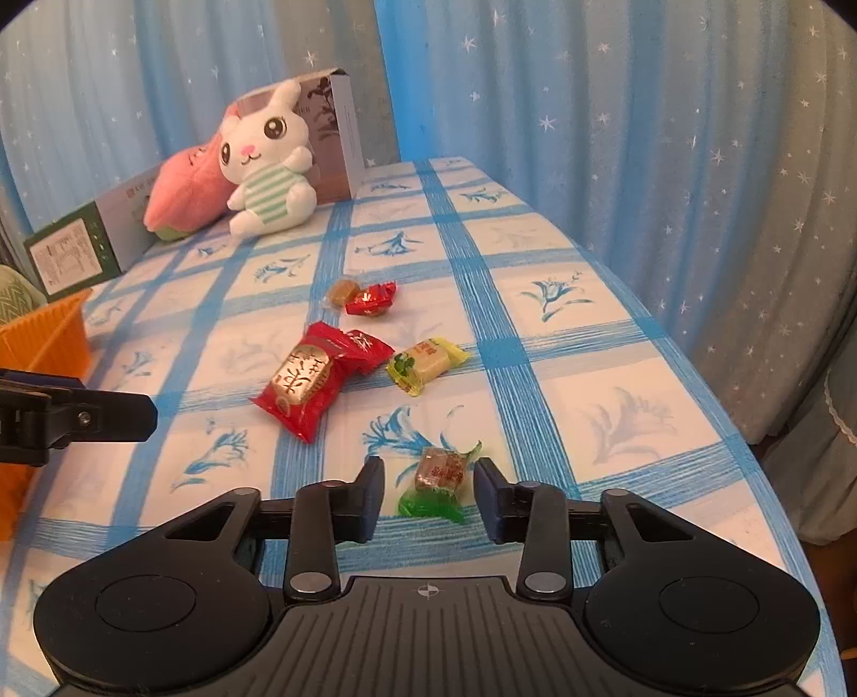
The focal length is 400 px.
If you traced a finger across the picture starting from its left side, would it hit the big red packet near (305, 378) after the green-wrapped candy near (439, 472)?
No
Two claims: the green-wrapped candy near (439, 472) is to the left of the big red packet near (305, 378), or the green-wrapped candy near (439, 472) is to the right of the big red packet near (305, 378), from the camera's view. Which direction appears in the false claim: left or right?
Left
